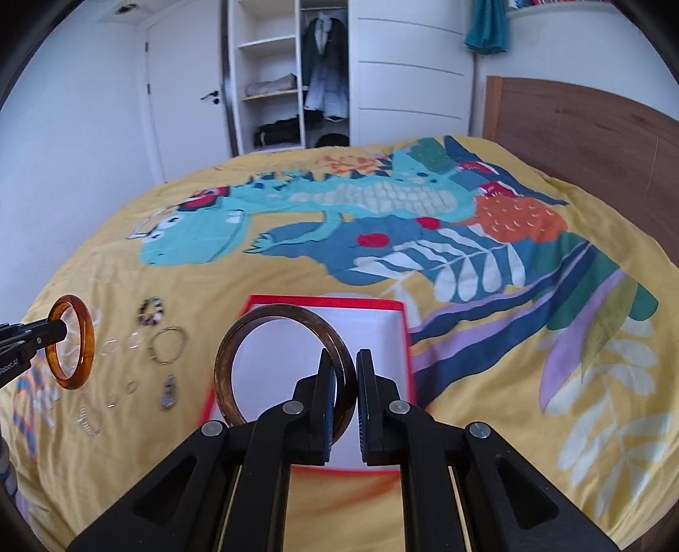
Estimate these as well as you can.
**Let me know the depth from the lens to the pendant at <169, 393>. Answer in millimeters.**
266

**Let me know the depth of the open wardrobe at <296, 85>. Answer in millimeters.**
1190

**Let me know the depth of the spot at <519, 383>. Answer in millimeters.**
246

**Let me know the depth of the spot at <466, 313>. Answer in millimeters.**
337

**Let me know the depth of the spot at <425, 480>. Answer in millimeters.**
45

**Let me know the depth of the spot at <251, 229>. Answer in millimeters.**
552

